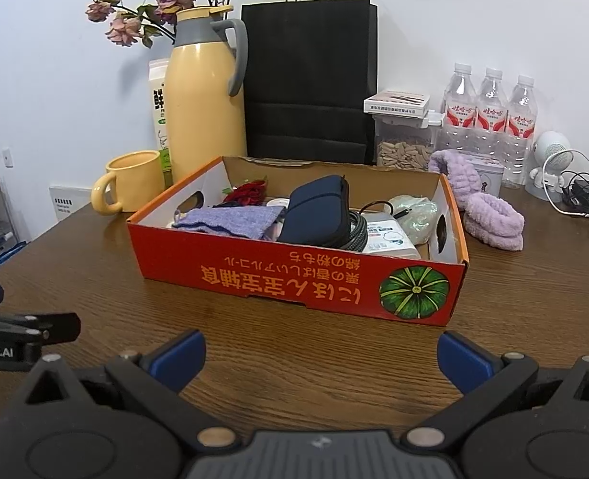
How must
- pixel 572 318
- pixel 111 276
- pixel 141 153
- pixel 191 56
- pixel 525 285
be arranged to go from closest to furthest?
pixel 572 318 → pixel 525 285 → pixel 111 276 → pixel 191 56 → pixel 141 153

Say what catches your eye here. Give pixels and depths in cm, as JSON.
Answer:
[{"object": "purple cloth", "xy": [231, 222], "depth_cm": 34.9}, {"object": "red cardboard box", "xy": [303, 281], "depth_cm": 31.3}, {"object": "navy pouch", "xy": [320, 212], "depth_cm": 34.0}]

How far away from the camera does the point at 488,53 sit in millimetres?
545

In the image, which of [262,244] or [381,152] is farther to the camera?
[381,152]

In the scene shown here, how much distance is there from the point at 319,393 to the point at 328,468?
0.708ft

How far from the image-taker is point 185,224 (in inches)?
13.41

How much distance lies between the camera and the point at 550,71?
0.51 m

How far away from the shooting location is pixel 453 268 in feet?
0.87

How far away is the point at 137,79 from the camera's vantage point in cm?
84.4

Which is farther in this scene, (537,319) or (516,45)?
(516,45)

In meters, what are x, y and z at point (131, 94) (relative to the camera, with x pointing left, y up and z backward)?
(0.467, 0.409, -0.874)

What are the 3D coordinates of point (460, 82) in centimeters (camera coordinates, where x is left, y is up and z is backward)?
(-30.7, 30.1, -57.5)

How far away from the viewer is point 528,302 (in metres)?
0.32

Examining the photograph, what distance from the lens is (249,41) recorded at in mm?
609

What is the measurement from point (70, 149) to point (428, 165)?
3.836ft

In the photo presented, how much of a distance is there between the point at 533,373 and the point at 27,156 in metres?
1.71

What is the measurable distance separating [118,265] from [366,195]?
0.35 m

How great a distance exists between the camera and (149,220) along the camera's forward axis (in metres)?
0.38
